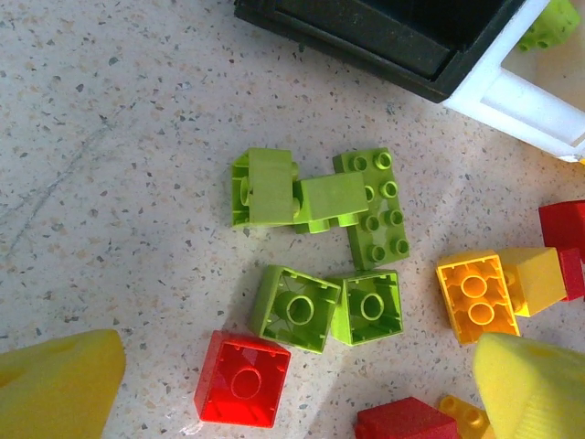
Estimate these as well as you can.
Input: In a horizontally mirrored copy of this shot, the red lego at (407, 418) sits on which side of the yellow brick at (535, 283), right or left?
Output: Right.
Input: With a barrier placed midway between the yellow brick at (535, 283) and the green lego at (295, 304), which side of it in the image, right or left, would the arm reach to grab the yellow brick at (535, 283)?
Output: Right.
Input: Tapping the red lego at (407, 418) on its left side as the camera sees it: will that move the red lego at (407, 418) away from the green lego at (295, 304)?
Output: Yes.
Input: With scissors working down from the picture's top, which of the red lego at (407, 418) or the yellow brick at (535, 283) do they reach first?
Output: The yellow brick.
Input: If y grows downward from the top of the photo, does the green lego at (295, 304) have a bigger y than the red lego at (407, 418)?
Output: No.
